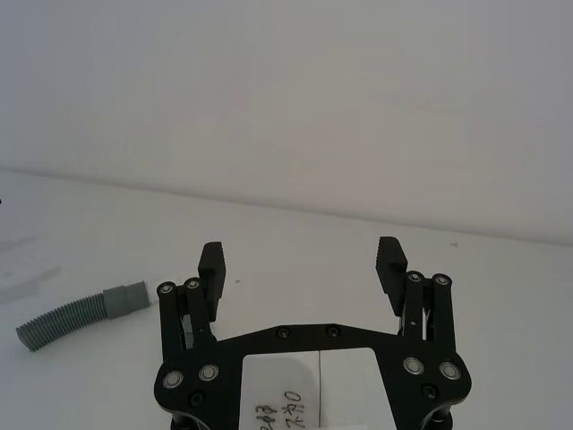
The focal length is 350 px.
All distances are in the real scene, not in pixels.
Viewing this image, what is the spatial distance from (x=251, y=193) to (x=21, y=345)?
1.017 ft

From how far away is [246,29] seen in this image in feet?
1.283

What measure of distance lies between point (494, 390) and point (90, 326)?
345 millimetres

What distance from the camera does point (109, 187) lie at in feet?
1.716

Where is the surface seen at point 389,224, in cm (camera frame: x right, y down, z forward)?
(13.8, 1.3, 48.1)

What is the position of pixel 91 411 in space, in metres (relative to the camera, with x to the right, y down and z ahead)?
(-0.138, 0.139, 0.245)

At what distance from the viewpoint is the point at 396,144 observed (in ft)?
1.419

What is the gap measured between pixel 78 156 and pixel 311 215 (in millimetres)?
365

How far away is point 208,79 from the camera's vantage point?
1.412ft

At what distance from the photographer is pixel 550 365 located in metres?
0.300

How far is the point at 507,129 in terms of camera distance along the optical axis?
0.397 m

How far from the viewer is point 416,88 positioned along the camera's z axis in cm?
39.3

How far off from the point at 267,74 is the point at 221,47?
6.1 cm

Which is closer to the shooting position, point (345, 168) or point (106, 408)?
point (106, 408)

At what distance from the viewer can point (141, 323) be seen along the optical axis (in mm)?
313

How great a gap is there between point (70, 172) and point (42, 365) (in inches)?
14.22

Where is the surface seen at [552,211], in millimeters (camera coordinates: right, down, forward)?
(332, -4, 436)

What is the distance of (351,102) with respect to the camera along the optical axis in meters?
0.414

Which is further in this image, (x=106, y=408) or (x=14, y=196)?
(x=14, y=196)

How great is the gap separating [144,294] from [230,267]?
0.299ft
